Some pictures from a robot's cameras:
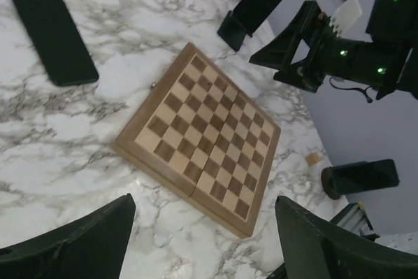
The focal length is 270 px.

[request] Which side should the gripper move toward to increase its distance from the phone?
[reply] right
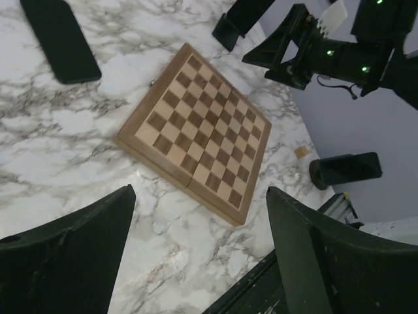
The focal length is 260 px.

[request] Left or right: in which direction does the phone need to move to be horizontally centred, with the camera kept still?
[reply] right
